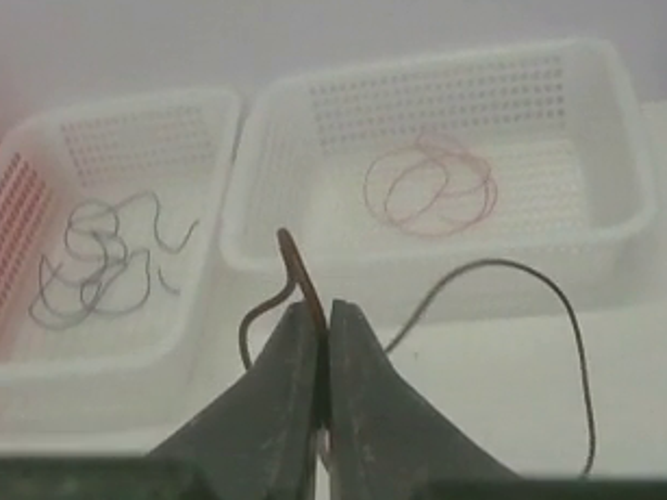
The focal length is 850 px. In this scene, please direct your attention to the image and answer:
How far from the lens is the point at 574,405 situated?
0.659m

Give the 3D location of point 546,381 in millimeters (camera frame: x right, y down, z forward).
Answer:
(171, 104, 679)

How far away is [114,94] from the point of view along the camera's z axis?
901 millimetres

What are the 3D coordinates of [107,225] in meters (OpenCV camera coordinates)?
(-0.248, -0.030, 0.917)

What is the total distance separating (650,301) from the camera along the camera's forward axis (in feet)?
2.341

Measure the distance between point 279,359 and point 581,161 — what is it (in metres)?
0.777

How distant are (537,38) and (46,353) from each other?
1.870 feet

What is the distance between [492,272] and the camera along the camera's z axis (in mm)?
699

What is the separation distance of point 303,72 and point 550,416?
42.8 centimetres

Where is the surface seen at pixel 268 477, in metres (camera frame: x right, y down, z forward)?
(-0.006, 0.019, 0.073)

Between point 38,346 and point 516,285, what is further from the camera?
point 38,346

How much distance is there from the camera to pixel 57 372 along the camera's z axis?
654mm

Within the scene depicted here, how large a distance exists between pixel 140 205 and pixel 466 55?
388 mm

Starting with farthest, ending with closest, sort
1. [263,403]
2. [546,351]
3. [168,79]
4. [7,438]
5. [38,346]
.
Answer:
[168,79] → [38,346] → [7,438] → [546,351] → [263,403]

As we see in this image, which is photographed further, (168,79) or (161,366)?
(168,79)

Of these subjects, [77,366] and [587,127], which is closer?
[77,366]

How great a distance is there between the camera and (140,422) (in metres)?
0.734

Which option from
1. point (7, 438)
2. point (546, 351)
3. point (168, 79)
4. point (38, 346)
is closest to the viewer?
point (546, 351)

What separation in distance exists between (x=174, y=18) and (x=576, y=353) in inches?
19.54

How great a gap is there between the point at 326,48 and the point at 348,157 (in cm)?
12.0

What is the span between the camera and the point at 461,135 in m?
0.884

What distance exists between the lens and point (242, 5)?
0.816 m

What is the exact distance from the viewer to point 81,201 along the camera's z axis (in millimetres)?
951
